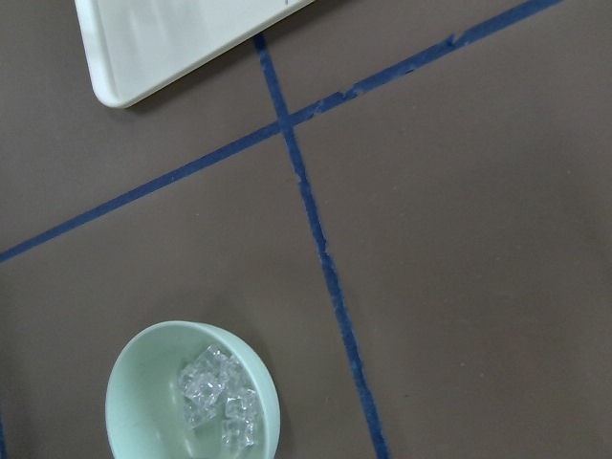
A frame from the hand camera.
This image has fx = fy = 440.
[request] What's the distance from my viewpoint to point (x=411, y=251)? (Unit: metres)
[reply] 0.298
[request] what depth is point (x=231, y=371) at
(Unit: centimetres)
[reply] 33.9
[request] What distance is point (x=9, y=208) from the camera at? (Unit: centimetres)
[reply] 46.9
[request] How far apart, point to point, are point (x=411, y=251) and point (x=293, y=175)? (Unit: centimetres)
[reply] 10.6
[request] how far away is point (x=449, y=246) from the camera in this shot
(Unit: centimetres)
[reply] 28.9
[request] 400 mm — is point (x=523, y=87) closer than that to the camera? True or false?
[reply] True.
